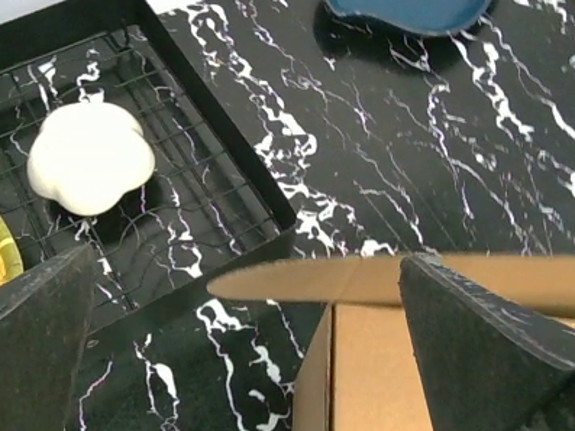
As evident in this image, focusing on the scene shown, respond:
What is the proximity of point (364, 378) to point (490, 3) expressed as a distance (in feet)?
1.632

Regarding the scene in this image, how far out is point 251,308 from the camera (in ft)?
1.385

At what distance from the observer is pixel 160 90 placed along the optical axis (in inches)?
20.18

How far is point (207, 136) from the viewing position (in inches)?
19.31

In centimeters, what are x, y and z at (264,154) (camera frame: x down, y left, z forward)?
(-5.3, 2.1, 48.7)

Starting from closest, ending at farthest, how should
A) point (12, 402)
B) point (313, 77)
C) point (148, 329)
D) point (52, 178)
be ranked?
1. point (12, 402)
2. point (148, 329)
3. point (52, 178)
4. point (313, 77)

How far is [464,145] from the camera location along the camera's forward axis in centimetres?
50.3

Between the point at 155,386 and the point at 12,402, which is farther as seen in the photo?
the point at 155,386

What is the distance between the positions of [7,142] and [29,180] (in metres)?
0.078

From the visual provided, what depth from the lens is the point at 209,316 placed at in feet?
1.369

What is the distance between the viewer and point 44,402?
0.354 ft

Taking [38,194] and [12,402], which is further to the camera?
[38,194]

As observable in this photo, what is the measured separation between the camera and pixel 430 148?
0.499 m

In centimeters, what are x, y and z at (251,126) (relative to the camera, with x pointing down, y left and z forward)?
(-7.9, 3.3, 49.9)

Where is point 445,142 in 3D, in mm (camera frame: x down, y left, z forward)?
(-65, -138, 503)

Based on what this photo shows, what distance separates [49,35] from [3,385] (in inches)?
18.40

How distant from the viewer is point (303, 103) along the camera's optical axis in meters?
0.515

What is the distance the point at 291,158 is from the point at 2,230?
235mm

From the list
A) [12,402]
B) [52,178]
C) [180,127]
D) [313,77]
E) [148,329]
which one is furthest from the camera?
[313,77]

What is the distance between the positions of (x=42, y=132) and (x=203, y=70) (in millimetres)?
171

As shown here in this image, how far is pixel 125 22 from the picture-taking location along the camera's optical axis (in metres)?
0.513

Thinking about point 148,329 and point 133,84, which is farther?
point 133,84

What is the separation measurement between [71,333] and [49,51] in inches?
17.80
